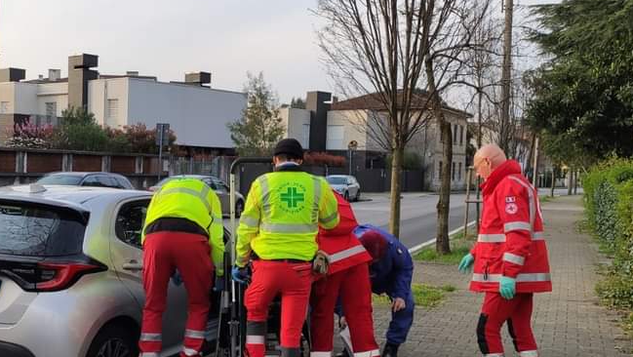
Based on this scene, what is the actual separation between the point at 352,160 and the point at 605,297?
5204cm

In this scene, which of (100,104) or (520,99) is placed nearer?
(520,99)

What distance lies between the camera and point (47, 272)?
5225 mm

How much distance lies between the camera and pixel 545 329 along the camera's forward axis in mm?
9096

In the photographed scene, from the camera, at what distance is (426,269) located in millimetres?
14272

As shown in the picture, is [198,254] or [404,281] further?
[404,281]

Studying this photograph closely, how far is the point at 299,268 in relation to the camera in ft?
17.8

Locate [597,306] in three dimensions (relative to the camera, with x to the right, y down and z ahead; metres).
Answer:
(3.75, 1.72, 10.85)

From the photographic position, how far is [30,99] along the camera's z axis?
6165cm

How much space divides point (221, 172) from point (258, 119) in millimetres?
14276

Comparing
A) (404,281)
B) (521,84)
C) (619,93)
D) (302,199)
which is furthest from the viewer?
(521,84)

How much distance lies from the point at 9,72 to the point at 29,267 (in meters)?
63.5

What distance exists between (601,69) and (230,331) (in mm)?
16864

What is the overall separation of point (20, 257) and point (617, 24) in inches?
463

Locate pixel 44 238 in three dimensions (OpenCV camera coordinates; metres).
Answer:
(-1.89, 0.41, 5.41)

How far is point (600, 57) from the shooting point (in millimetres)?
19093

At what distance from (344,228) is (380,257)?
89 centimetres

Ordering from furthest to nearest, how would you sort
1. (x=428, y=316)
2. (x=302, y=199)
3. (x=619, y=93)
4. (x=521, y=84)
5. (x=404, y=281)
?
(x=521, y=84) > (x=619, y=93) > (x=428, y=316) > (x=404, y=281) > (x=302, y=199)

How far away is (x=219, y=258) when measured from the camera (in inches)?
231

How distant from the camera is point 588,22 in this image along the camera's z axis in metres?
14.8

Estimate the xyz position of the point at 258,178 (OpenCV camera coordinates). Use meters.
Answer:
(-0.42, 0.00, 5.72)

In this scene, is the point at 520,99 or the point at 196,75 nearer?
the point at 520,99

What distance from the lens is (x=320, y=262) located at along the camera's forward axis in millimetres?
5579
